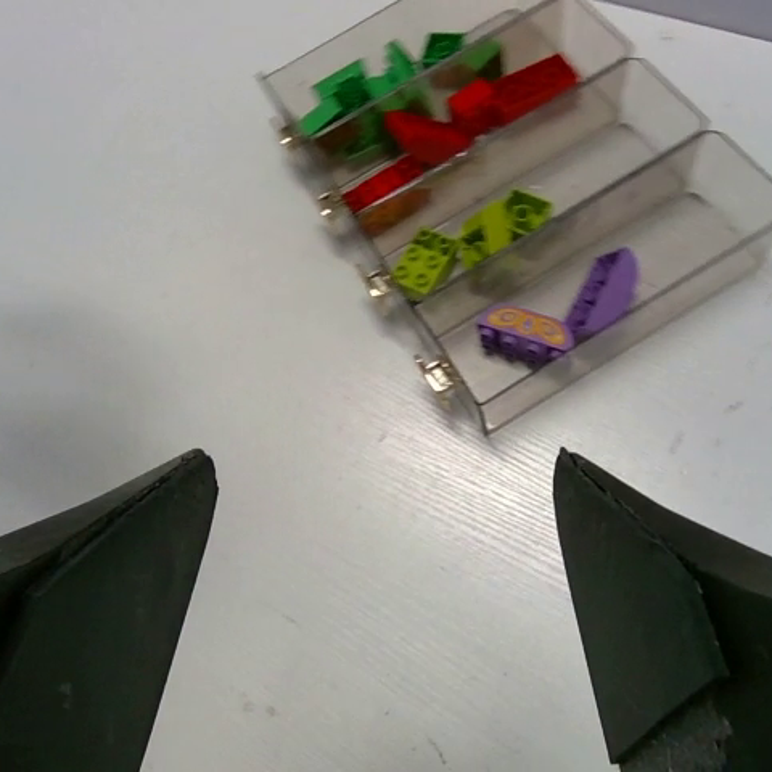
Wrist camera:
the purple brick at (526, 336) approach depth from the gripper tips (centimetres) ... 20
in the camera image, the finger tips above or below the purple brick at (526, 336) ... below
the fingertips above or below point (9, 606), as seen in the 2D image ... above
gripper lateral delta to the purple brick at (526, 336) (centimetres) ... 8 right
